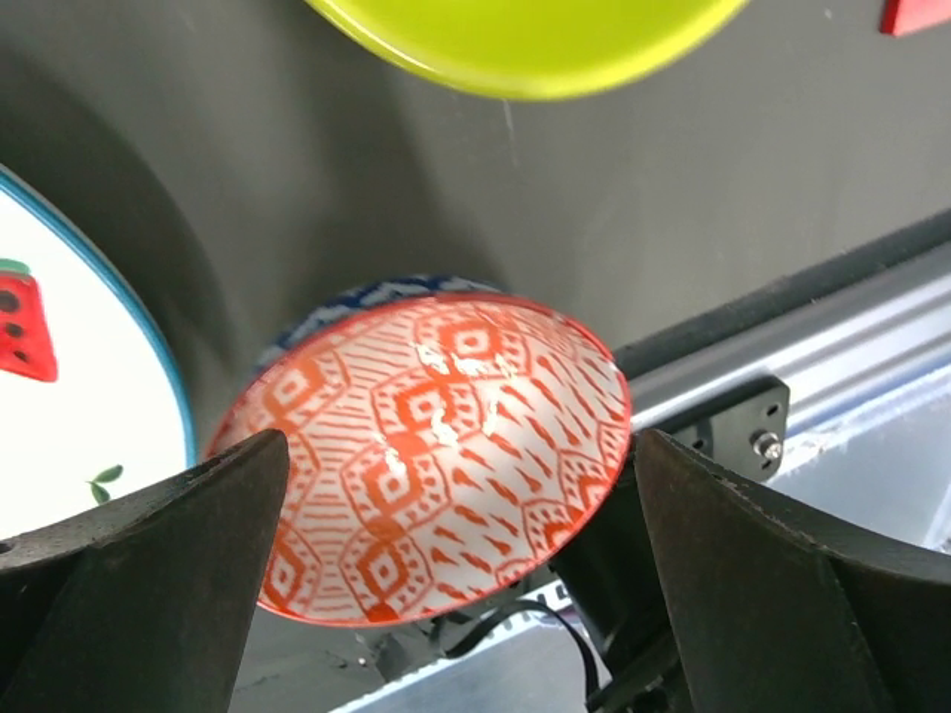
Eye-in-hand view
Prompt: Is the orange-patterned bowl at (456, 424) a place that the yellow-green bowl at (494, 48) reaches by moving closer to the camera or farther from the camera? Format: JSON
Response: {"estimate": "farther"}

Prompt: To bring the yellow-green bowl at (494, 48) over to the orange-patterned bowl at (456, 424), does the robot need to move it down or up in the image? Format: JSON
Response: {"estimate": "down"}

